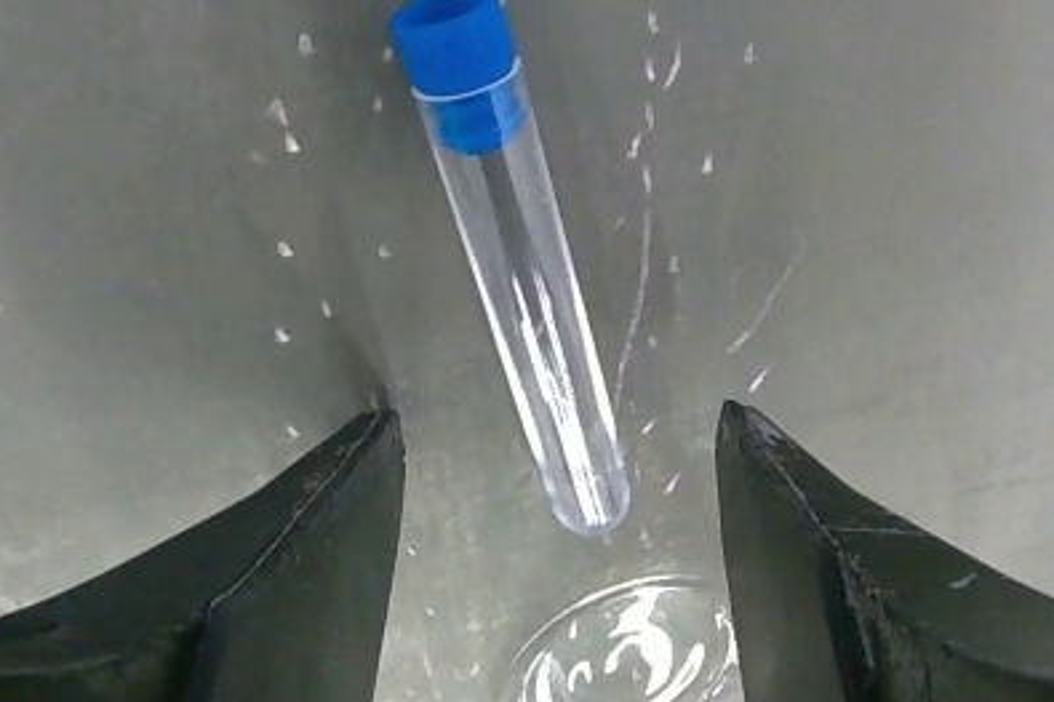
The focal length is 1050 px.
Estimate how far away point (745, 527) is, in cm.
12.2
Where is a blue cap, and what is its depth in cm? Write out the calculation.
Location: (452, 33)
Edges: (415, 87), (516, 53)
Size in pixels = √((516 - 415)² + (87 - 53)²) = 107 px
Real size ≈ 1.2 cm
Distance = focal length · real size / size in pixels = 1050 · 1.2 / 107 = 11.8 cm
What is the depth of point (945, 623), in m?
0.073
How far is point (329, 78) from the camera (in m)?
0.124
